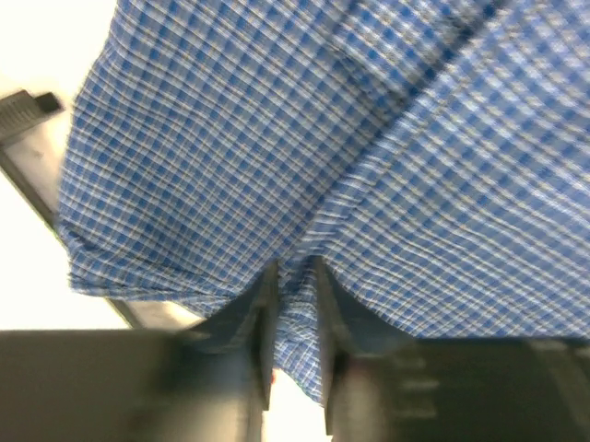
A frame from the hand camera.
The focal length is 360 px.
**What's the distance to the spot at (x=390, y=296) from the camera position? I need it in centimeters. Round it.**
17 cm

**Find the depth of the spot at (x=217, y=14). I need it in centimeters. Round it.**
13 cm

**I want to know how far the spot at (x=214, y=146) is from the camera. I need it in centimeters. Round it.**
15 cm

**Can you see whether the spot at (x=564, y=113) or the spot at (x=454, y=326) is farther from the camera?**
The spot at (x=454, y=326)

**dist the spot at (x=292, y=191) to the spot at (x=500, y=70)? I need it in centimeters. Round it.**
9 cm

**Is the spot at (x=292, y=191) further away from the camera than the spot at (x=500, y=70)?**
Yes

